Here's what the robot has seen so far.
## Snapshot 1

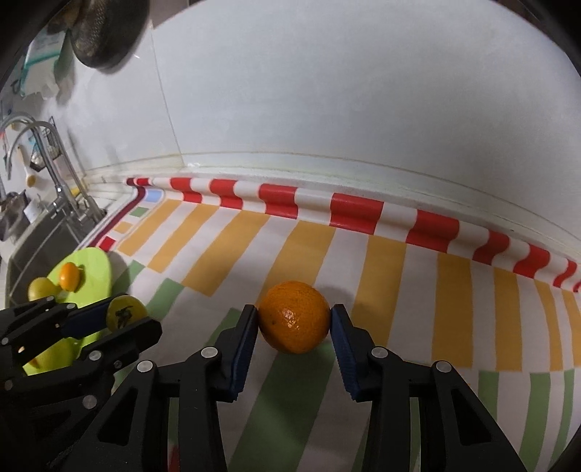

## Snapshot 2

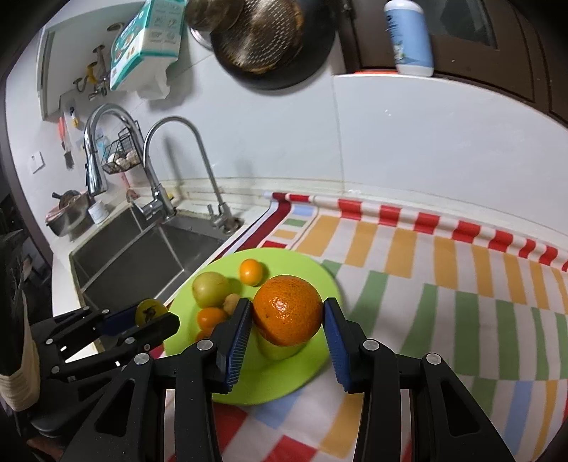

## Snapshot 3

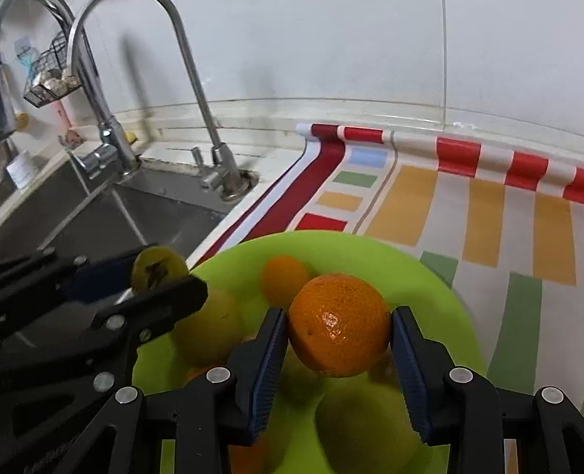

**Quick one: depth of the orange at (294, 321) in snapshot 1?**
10.4 centimetres

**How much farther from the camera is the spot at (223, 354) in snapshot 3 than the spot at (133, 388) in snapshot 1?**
12.2 centimetres

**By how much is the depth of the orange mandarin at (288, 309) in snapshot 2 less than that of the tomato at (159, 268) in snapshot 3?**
2.8 centimetres

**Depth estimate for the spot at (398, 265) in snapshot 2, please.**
27.6 centimetres

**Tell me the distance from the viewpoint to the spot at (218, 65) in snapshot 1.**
15.0 centimetres

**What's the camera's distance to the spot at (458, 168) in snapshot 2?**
23.9 centimetres

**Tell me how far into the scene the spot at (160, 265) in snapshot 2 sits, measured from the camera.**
60.7 centimetres

